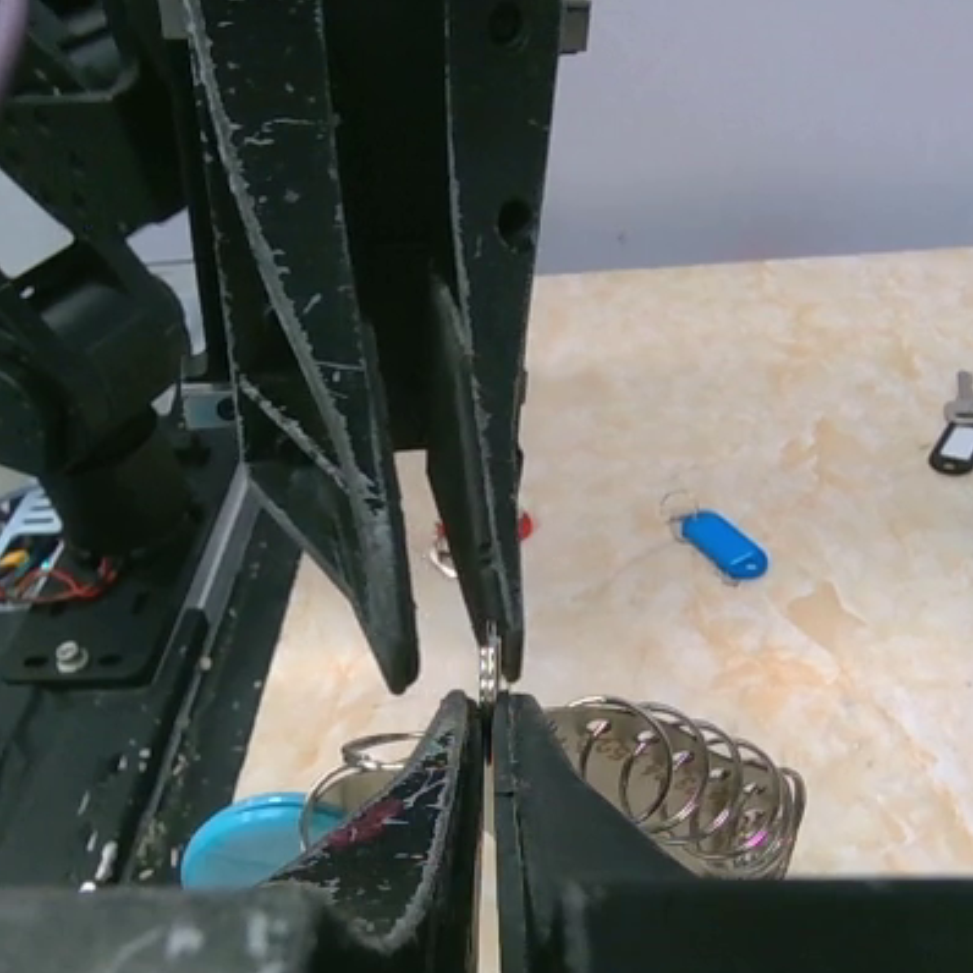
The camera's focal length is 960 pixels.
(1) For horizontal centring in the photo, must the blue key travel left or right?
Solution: left
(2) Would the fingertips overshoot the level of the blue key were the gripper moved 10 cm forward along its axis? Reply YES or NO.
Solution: NO
